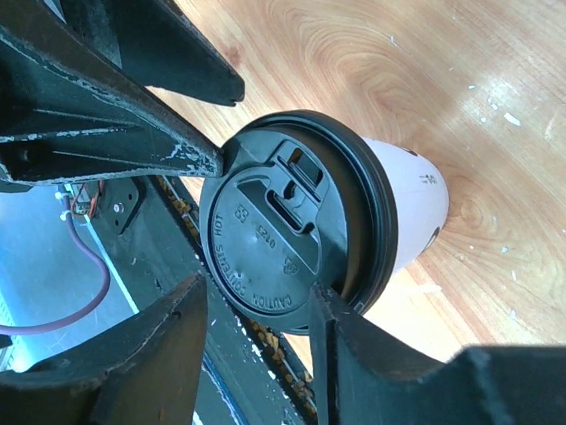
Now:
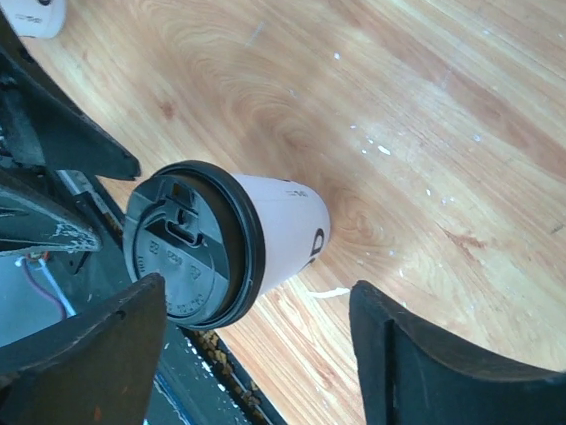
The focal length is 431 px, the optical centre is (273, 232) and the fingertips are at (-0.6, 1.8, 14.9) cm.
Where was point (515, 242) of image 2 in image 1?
out of view
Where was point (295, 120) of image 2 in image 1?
[393, 75]
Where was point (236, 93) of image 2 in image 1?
[320, 38]
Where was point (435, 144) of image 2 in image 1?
out of view
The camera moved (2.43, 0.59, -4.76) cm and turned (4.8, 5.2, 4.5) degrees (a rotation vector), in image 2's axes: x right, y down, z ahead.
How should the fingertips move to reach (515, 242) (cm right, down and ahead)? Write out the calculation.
In image 1: out of view, so can't triangulate
Estimated depth ≈ 23.8 cm
Right of the camera = (x − centre x) × depth / focal length = (515 − 273) × 23.8 / 431 = 13.4 cm
Down from the camera = (y − centre y) × depth / focal length = (242 − 232) × 23.8 / 431 = 0.6 cm
Offset = (right, down, depth) − fingertips = (13.4, 0.6, 23.8) − (-0.6, 1.8, 14.9) = (14.0, -1.2, 8.9) cm
Between the fingers? no
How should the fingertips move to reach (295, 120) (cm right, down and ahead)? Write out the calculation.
In image 1: (393, 75)
Lens distortion: small
Corrected for the turn = (393, 75) rotated by (-4.8, -5.2, -4.5) degrees = (339, 110)
Parallax in x = 339 − 295 = 44 px
Pixels from centre = 339 − 273 = 66 px
Depth = (focal length × move right − pixels from centre × move ahead) / parallax = (431 × 2.43 − 66 × (-4.76)) / 44 = (1047.33 − (-314.16)) / 44 = 1361.49 / 44 = 30.9 cm
Right of the camera = (x − centre x) × depth / focal length = (295 − 273) × 30.9 / 431 = 1.6 cm
Down from the camera = (y − centre y) × depth / focal length = (120 − 232) × 30.9 / 431 = -8.0 cm
Offset = (right, down, depth) − fingertips = (1.6, -8.0, 30.9) − (-0.6, 1.8, 14.9) = (2.2, -9.8, 16.0) cm
Between the fingers? no
